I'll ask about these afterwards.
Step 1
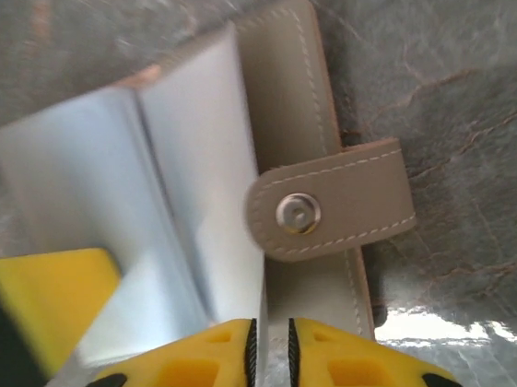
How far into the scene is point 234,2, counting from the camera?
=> Looks like 11.6 cm.
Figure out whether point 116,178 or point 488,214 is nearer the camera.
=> It's point 488,214.
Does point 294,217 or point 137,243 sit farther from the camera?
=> It's point 137,243.
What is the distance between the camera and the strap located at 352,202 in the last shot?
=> 8.4 cm.
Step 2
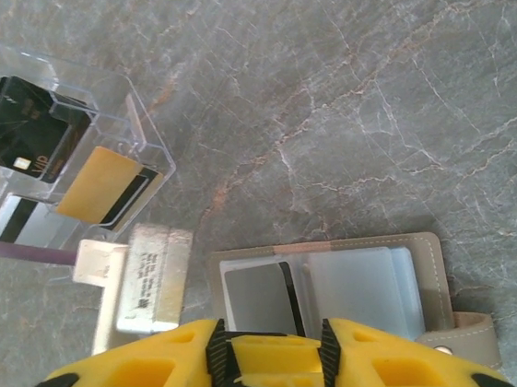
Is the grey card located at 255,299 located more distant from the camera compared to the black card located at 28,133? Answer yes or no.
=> no
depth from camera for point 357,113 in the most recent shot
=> Roughly 20.0 cm from the viewpoint.
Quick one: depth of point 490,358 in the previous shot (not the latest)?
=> The camera is 9.7 cm from point 490,358 in the previous shot (not the latest).
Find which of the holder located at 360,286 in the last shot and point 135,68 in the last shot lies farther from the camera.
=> Point 135,68 in the last shot is further away.
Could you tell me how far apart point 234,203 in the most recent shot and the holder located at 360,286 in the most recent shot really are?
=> Just about 10.6 cm.
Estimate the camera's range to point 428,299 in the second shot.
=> Approximately 17.8 cm.
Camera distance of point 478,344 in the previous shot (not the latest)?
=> Roughly 9.8 cm from the viewpoint.
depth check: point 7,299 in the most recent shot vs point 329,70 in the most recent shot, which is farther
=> It's point 7,299 in the most recent shot.
